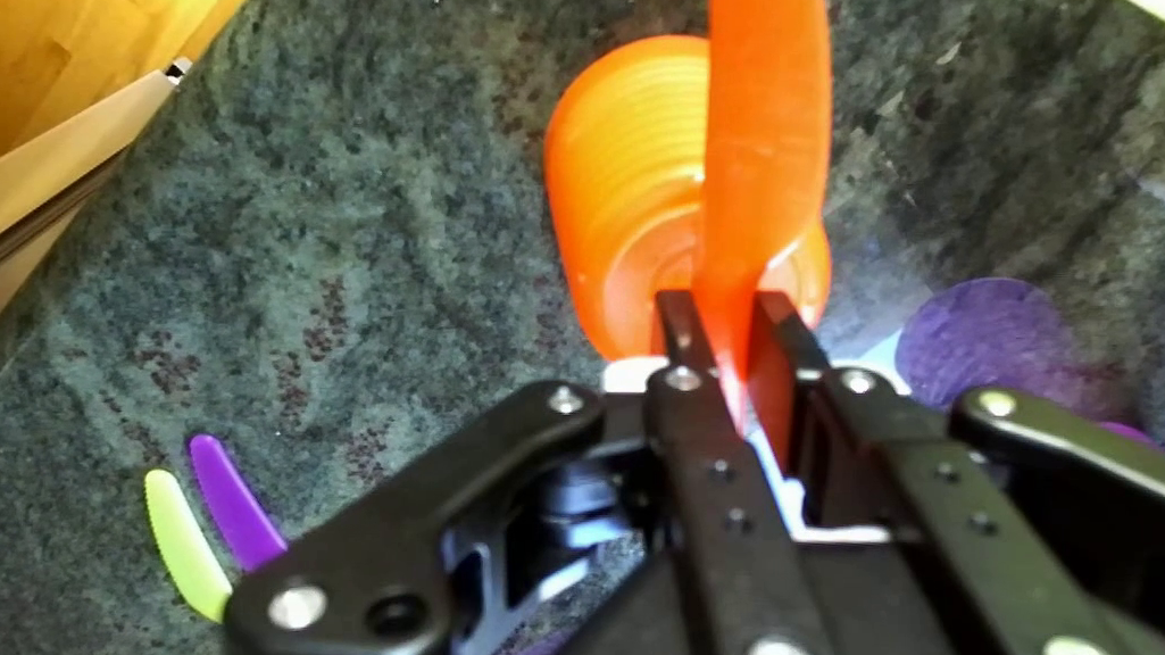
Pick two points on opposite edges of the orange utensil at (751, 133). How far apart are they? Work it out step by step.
Physical size ≈ 2.2 cm
Edge pixels: (707, 132), (830, 137)
Size in the image = √((830 - 707)² + (137 - 132)²) = 123 px
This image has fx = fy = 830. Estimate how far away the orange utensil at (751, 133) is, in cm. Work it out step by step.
Distance from the camera = focal length · physical size / size in the image = 830 · 2.2 / 123 = 14.8 cm
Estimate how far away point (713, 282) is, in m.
0.165
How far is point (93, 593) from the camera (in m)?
0.348
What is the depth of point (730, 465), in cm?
9.9
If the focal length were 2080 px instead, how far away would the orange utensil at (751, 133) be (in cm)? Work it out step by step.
Distance from the camera = focal length · physical size / size in the image = 2080 · 2.2 / 123 = 37.2 cm
